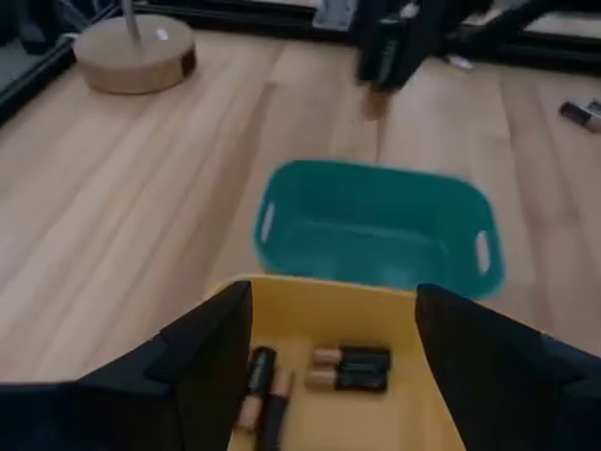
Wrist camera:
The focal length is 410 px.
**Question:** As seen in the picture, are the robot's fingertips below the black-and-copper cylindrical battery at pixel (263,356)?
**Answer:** no

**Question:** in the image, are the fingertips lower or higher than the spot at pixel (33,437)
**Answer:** higher

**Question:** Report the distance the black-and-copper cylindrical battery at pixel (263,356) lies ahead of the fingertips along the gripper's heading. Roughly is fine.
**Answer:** 111 millimetres

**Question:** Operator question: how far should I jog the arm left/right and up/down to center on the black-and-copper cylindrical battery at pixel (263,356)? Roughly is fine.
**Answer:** 30 millimetres to the left and 103 millimetres down

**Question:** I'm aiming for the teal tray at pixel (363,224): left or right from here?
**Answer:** right

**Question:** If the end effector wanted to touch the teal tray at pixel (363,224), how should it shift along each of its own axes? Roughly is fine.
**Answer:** 44 millimetres to the right, 54 millimetres down and 215 millimetres forward

